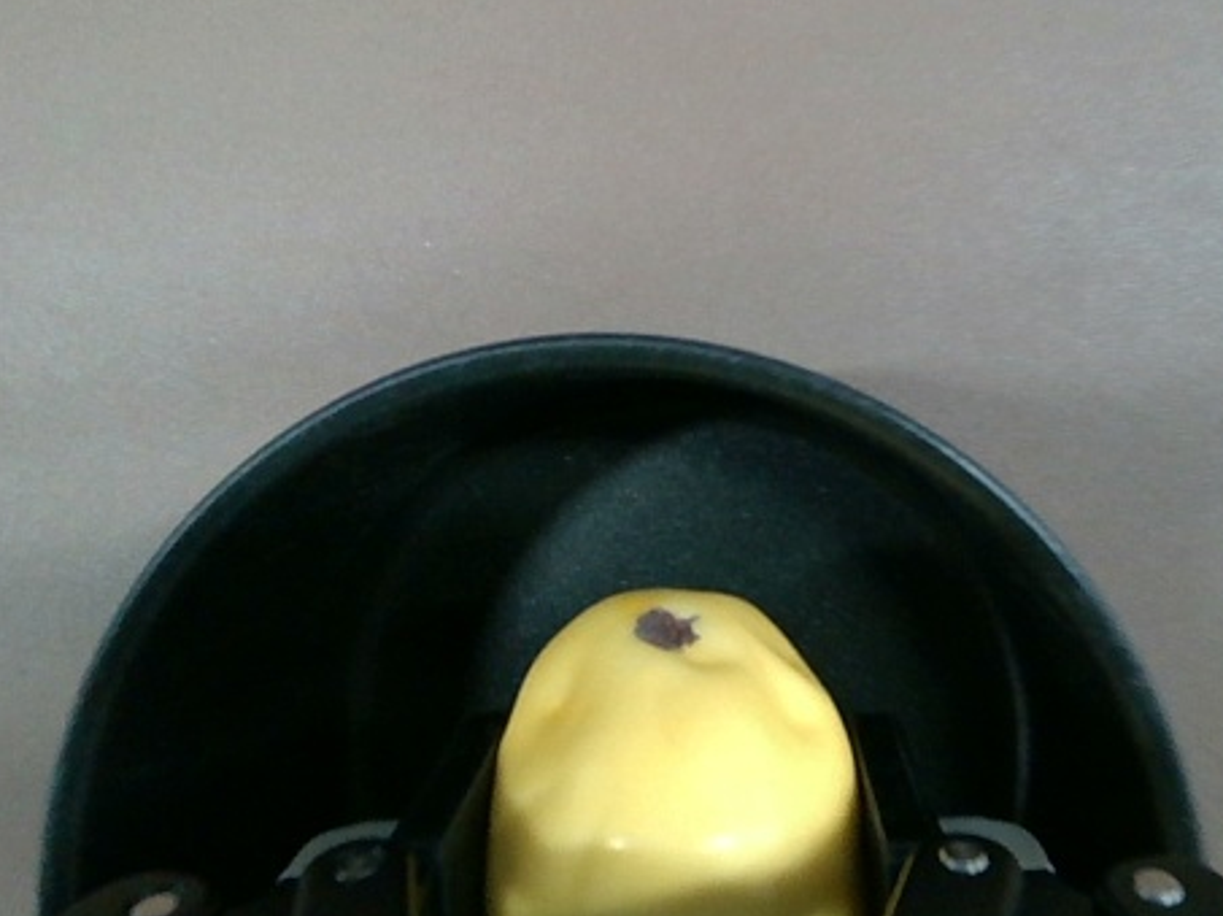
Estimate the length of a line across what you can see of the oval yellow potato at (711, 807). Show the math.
Real span ≈ 4.3 cm
Edge pixels: (492, 807), (857, 807)
Span in the image = 857 - 492 = 365 px
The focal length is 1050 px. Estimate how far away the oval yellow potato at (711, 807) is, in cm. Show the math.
Distance = focal length * real span / span in the image = 1050 * 4.3 / 365 = 12.4 cm
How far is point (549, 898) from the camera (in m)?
0.114
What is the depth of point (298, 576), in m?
0.197
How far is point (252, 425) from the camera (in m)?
0.241
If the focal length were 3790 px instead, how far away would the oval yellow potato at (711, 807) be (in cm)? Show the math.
Distance = focal length * real span / span in the image = 3790 * 4.3 / 365 = 44.6 cm
